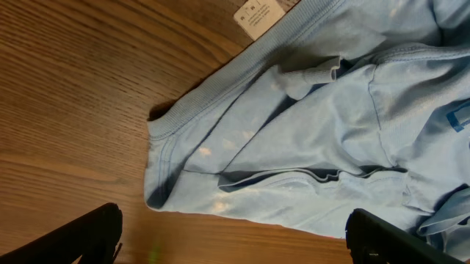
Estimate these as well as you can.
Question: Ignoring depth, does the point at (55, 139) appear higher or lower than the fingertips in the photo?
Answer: Higher

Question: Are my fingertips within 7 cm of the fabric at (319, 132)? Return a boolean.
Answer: False

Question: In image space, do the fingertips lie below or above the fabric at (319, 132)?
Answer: Below

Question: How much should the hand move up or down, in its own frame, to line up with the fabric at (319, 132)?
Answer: Down by 2.1 cm

